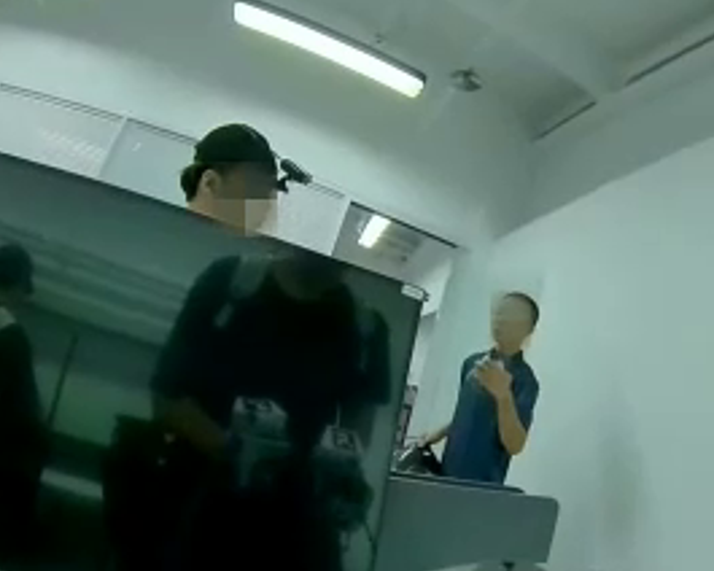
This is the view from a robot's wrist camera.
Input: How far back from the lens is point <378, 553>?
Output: That's 42.6 cm.
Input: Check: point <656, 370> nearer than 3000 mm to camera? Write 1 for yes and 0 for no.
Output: 1
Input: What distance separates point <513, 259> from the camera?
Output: About 259.6 cm from the camera.
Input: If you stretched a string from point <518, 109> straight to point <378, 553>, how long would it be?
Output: My estimate is 349.2 cm.
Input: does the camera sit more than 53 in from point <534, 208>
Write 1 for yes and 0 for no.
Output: 1
